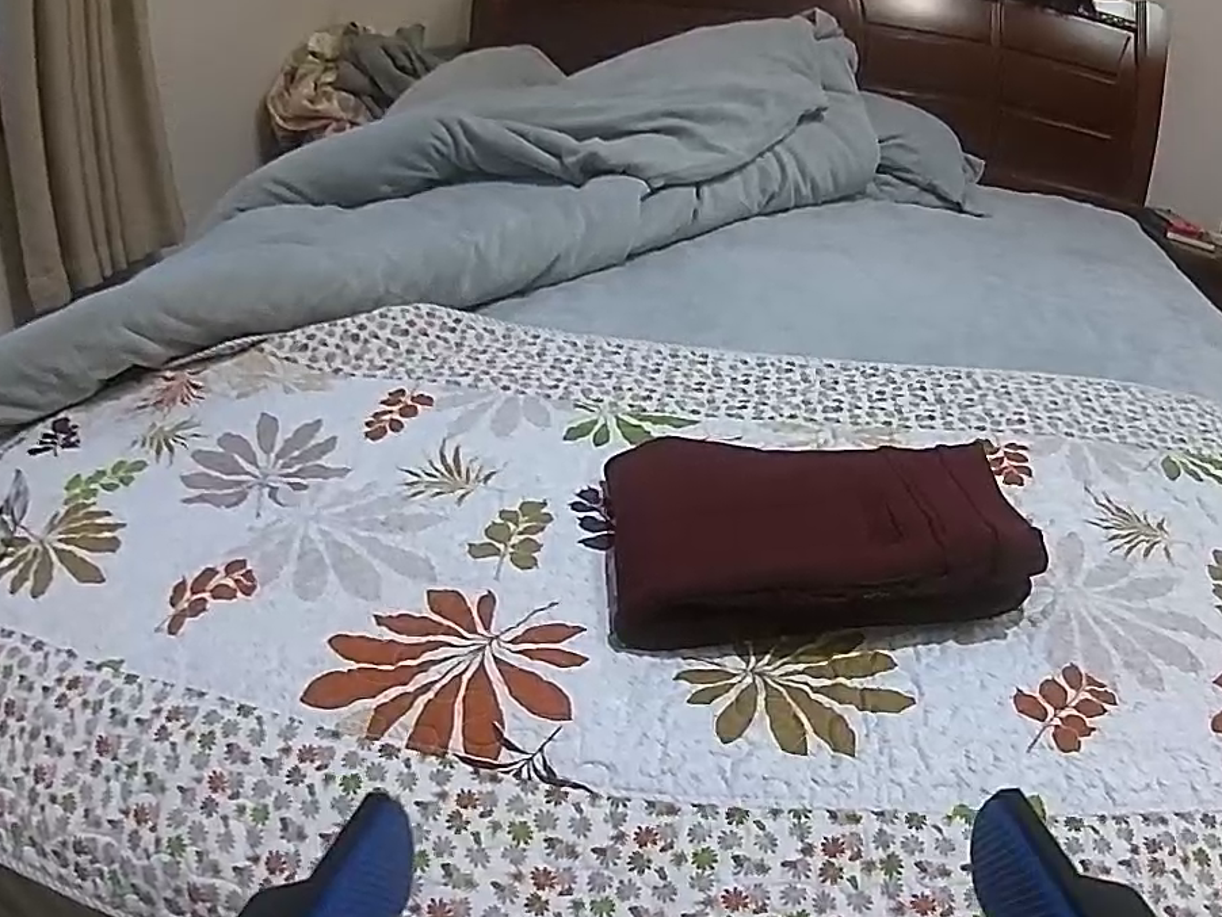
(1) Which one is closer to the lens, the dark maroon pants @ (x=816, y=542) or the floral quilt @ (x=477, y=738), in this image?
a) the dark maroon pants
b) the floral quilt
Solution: b)
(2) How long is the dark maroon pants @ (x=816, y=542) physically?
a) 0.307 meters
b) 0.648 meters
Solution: a)
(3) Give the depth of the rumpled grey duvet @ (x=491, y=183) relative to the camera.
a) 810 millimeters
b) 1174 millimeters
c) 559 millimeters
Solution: b)
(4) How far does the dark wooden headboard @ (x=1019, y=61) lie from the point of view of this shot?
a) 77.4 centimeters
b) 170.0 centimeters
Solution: b)
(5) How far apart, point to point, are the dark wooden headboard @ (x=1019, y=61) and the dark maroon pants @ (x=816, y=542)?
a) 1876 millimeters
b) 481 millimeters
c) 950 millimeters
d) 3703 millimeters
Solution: a)
